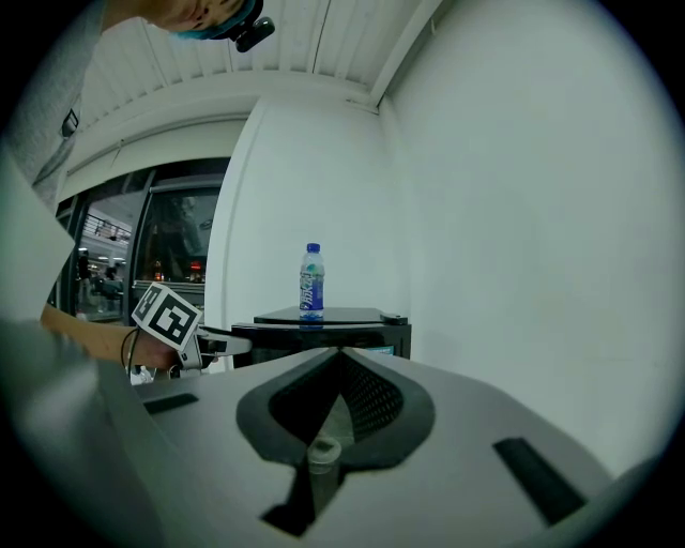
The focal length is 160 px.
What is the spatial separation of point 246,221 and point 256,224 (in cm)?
5.7

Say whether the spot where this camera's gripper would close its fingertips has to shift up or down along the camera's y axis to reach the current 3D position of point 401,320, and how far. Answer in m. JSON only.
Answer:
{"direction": "down", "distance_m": 0.063}

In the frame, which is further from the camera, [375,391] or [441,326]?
[441,326]

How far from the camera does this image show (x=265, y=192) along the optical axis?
2.534ft

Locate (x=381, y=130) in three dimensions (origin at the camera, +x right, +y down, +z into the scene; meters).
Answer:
(0.306, -1.133, 1.041)

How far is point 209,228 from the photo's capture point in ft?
3.046

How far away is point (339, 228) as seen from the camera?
2.762ft

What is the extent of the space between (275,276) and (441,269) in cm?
77.0

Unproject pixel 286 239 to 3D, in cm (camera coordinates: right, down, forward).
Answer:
(-28.5, -15.4, 76.9)

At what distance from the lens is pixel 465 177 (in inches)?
20.48

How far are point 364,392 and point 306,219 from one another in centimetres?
82.4

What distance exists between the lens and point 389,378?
6.6 cm

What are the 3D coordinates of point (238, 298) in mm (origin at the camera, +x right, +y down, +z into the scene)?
(-504, 134, 685)

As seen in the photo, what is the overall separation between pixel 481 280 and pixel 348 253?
0.606m

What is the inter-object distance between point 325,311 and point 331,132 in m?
1.174

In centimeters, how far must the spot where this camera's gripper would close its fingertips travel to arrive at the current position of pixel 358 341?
23.0

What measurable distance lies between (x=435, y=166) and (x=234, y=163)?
1103 millimetres

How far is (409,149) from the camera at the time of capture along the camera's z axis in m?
0.838

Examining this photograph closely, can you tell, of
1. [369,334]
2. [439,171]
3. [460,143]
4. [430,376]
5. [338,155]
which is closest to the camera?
[430,376]

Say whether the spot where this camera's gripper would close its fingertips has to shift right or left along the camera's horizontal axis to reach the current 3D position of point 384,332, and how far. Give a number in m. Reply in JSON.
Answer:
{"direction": "right", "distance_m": 0.096}

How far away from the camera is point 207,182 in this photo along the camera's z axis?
90.1 centimetres

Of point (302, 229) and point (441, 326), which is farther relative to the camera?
point (302, 229)

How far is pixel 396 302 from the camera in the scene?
86.5 centimetres

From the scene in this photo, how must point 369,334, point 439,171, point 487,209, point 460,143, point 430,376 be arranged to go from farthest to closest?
point 439,171 > point 460,143 > point 487,209 > point 369,334 > point 430,376

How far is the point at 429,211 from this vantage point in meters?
0.724

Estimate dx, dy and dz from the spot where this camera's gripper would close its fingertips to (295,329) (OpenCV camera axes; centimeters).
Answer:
(-8.5, 6.1, 18.8)
